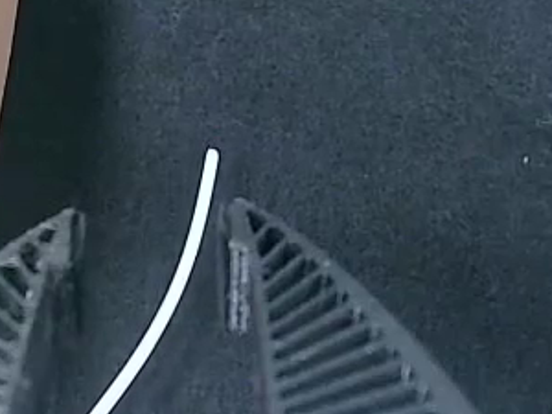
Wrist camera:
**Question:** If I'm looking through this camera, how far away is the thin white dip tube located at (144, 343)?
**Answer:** Around 7.9 inches.

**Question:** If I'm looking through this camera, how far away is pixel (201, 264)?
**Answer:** Around 8.2 inches.

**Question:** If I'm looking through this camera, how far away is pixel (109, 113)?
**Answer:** Around 8.7 inches.

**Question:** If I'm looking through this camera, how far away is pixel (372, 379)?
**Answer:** Around 4.2 inches.

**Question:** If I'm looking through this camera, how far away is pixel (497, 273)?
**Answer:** Around 8.4 inches.

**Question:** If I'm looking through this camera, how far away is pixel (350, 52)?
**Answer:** Around 9.2 inches.

